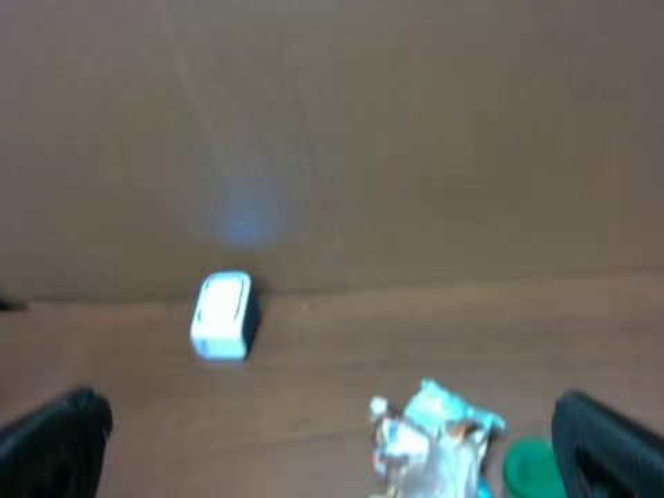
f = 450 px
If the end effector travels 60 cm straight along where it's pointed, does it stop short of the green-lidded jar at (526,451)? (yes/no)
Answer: No
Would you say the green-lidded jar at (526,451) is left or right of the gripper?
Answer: Right
